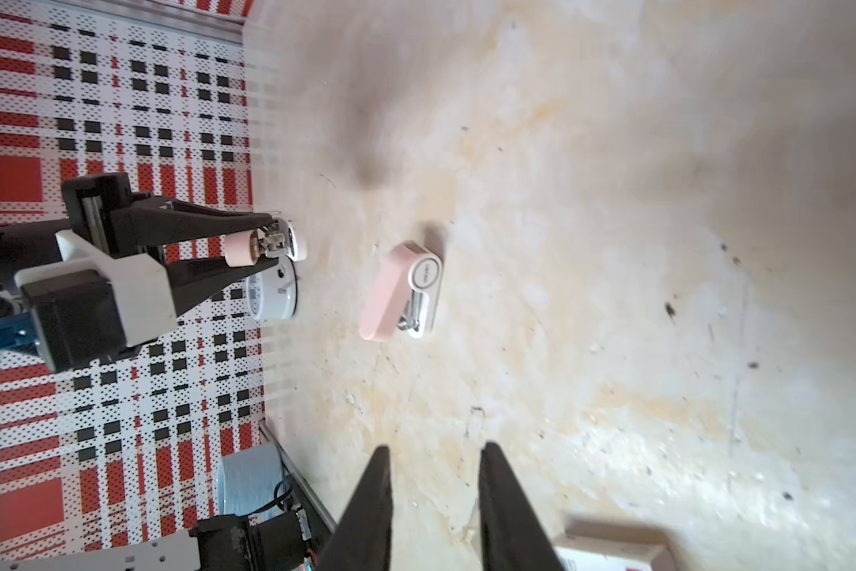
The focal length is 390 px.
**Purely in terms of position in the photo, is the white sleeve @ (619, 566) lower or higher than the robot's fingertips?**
Lower

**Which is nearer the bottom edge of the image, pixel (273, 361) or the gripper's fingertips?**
The gripper's fingertips

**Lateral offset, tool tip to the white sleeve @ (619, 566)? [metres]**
Right 0.077m

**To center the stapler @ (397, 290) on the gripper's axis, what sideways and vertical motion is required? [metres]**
Left 0.019m, down 0.047m

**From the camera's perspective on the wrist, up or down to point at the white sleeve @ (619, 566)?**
Down

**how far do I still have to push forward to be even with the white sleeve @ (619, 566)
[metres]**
About 0.023m

